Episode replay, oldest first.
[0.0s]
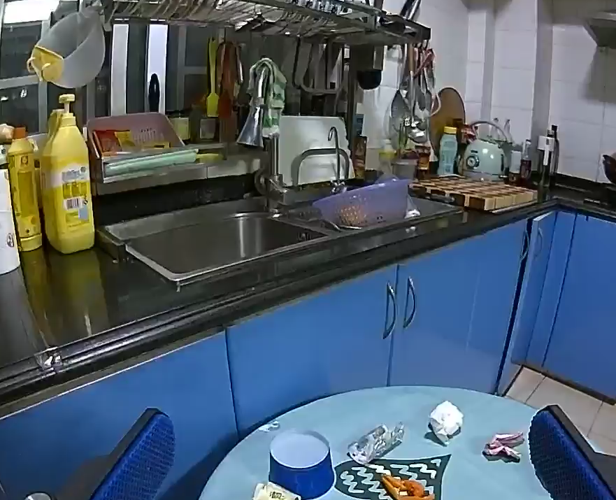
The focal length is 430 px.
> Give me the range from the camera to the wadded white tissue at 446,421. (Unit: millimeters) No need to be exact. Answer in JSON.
{"result_mm": 527}
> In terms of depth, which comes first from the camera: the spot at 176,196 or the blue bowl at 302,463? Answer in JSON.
{"result": "blue bowl at 302,463"}
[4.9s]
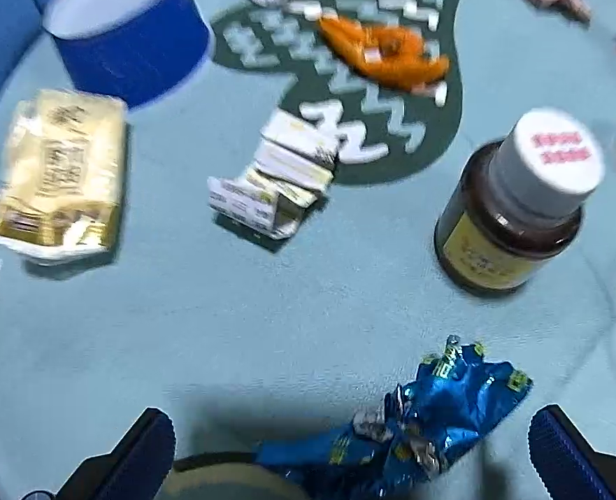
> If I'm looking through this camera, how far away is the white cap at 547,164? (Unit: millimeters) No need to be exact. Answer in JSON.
{"result_mm": 99}
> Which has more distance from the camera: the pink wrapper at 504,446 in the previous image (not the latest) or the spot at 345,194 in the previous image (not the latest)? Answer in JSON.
{"result": "spot at 345,194 in the previous image (not the latest)"}
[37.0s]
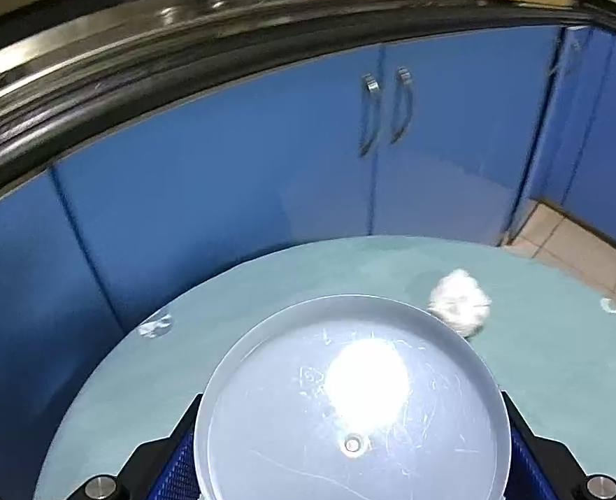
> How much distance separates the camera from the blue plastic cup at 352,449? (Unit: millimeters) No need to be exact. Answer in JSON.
{"result_mm": 84}
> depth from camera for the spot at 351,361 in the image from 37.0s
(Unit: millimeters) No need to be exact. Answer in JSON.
{"result_mm": 97}
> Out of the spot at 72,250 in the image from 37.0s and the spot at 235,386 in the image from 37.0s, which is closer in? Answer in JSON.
{"result": "spot at 235,386 in the image from 37.0s"}
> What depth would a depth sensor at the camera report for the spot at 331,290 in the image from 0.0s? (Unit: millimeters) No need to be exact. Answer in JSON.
{"result_mm": 666}
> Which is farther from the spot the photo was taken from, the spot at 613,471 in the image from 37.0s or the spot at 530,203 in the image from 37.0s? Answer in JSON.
{"result": "spot at 530,203 in the image from 37.0s"}
